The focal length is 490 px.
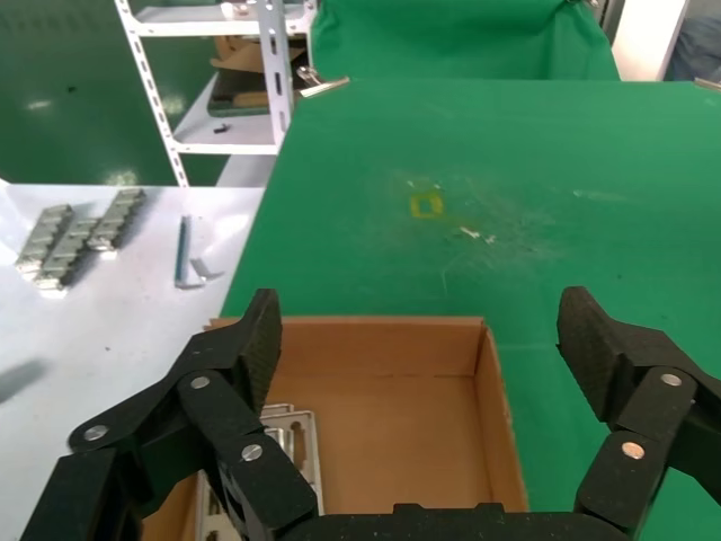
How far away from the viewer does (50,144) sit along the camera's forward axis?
2.158 meters

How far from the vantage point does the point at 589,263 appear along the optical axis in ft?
1.374

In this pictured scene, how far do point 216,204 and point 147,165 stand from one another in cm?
157.9

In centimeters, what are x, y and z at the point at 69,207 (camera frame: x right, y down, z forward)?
(-38.1, -8.2, 66.0)

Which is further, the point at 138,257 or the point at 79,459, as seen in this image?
the point at 138,257

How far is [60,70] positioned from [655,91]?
2.854 metres

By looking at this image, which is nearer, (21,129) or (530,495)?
(530,495)

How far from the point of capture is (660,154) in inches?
21.14

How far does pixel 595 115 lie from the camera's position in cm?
60.6

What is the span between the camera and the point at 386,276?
41.8 centimetres

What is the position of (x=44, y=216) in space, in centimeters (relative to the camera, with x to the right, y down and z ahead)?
(-40.5, -6.9, 64.7)

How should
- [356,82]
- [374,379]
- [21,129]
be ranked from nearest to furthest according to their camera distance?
[374,379]
[356,82]
[21,129]

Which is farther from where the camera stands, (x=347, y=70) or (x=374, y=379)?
(x=347, y=70)

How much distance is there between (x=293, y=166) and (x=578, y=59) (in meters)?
0.901

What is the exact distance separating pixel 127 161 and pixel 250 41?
0.709 m

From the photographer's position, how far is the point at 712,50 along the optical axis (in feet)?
5.814

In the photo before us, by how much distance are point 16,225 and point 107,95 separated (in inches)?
82.60

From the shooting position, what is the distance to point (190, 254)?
0.595 metres

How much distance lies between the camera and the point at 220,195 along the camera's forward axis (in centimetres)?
67.4

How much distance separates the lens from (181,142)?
156.7 centimetres

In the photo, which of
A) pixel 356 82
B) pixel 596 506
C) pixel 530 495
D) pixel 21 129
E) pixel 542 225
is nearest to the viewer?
pixel 596 506

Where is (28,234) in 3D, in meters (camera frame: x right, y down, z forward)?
(-0.426, -0.045, 0.649)

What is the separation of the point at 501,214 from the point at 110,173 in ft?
6.380
